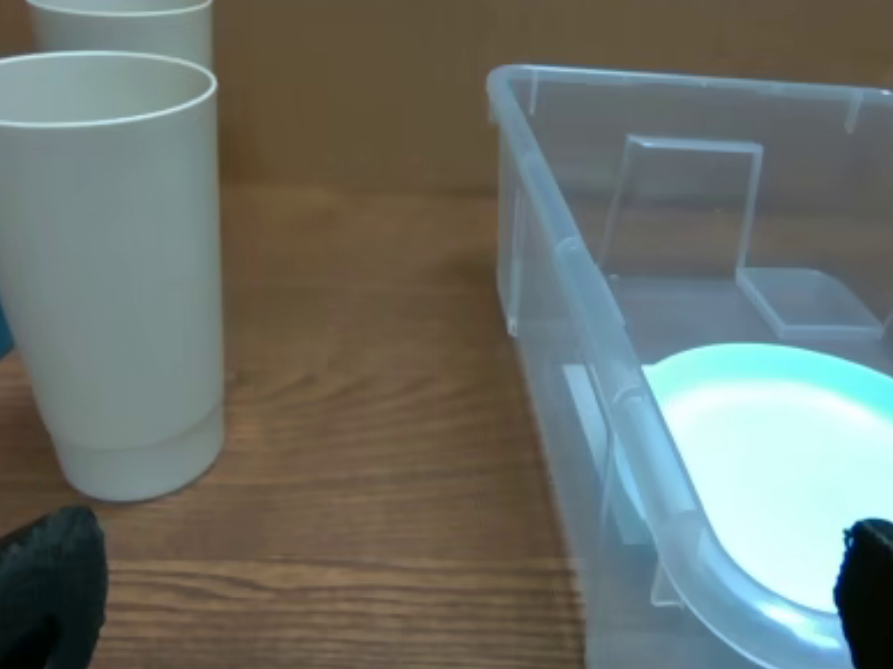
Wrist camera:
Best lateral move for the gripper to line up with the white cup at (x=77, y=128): left.
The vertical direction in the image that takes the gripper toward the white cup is up.
